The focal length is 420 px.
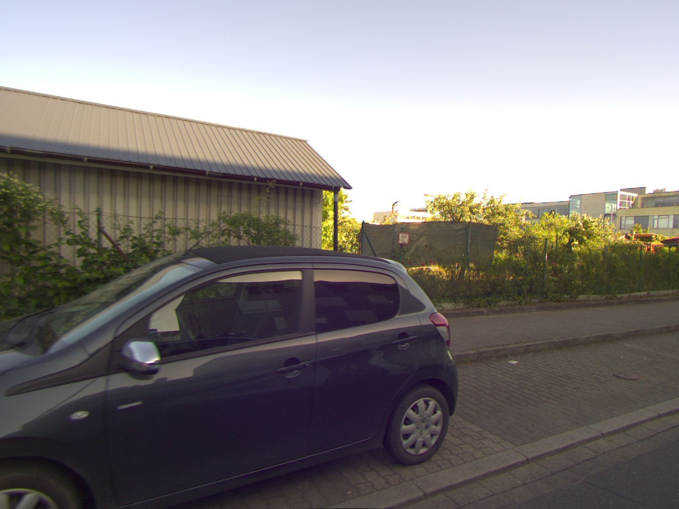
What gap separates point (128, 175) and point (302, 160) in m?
2.90

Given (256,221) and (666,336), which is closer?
(256,221)

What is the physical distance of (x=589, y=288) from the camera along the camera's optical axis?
10.7 m

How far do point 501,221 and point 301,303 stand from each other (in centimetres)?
966

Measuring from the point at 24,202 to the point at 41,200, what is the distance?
637 millimetres

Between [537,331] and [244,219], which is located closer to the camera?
[244,219]

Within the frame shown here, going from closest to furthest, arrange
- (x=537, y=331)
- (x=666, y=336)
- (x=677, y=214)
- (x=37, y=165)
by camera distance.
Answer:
(x=37, y=165) → (x=537, y=331) → (x=666, y=336) → (x=677, y=214)

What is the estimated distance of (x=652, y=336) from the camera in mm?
7382

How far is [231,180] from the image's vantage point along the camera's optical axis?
6.93 m

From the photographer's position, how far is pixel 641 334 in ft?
24.6

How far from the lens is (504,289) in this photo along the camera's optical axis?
9185mm

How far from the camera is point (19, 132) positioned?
5.42m

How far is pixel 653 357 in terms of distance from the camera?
5981mm

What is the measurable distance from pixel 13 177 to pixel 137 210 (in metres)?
1.47

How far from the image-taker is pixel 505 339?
5986mm

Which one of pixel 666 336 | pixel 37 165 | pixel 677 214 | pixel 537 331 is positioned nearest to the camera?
pixel 37 165

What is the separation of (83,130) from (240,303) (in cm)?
451

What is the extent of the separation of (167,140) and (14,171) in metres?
2.06

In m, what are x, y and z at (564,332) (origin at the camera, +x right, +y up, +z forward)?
(3.63, -1.21, 6.64)

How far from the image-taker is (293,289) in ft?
8.77

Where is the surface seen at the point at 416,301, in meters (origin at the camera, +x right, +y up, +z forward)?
(0.55, -0.33, 2.99)

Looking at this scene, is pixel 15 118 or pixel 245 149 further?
pixel 245 149

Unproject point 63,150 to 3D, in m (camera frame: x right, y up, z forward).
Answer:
(-3.55, 1.28, 5.48)
